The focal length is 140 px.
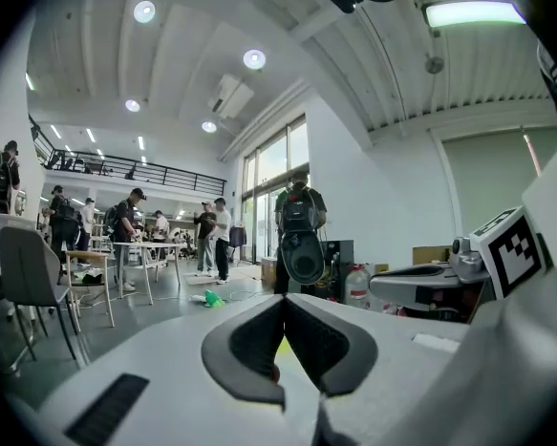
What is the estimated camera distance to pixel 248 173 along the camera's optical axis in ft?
17.539

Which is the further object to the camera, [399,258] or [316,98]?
[316,98]

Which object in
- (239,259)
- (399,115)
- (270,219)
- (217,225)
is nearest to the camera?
(399,115)

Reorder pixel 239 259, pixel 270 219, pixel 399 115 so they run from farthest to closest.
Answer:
pixel 239 259, pixel 270 219, pixel 399 115

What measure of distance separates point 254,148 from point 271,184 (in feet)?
6.691

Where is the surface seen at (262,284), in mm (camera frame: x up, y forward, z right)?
(-1196, 2688, -322)

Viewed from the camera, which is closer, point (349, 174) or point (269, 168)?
point (349, 174)

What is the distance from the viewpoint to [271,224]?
4.166m

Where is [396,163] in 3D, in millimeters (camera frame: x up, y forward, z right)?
(881, 1664, 1754)

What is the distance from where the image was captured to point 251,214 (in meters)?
4.930

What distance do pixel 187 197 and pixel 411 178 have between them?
20.753 ft

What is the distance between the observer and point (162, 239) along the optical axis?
333.0 cm

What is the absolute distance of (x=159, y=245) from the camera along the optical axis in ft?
6.043

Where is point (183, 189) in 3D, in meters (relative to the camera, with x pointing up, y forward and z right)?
(1.232, 4.783, -3.534)

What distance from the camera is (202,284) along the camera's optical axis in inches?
97.26

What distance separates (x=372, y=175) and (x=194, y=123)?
628.4 centimetres

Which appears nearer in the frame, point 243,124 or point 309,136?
point 309,136

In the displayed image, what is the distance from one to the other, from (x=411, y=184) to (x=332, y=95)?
5.191 ft

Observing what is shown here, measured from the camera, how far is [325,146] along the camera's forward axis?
2611 millimetres

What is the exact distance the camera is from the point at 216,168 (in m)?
5.768

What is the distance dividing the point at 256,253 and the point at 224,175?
3.775 m

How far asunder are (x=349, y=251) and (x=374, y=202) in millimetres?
894

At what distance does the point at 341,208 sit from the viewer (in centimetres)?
235.3
